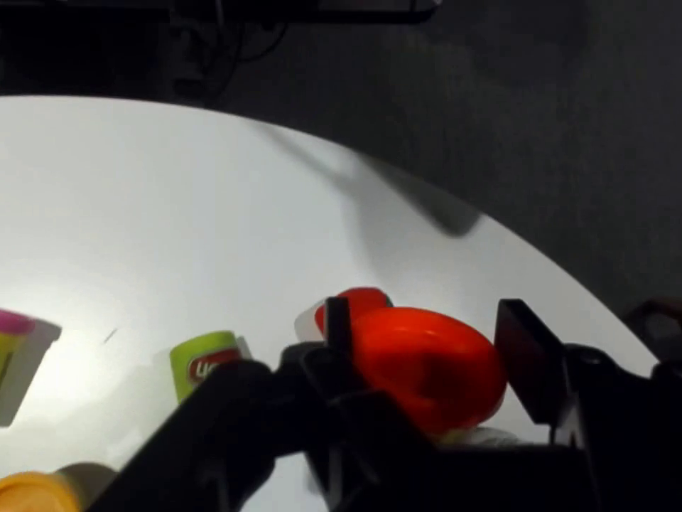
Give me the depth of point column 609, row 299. around 126.0 cm
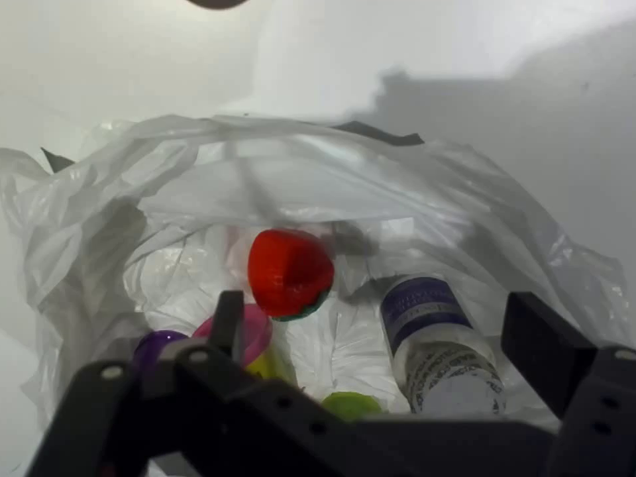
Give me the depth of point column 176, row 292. around 28.6 cm
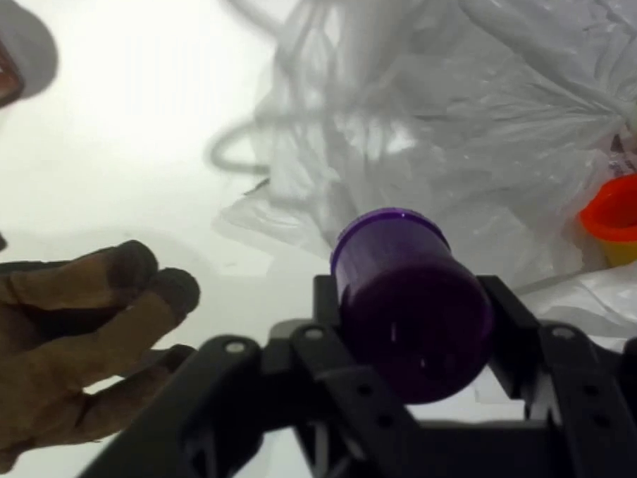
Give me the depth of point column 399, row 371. around 13.9 cm
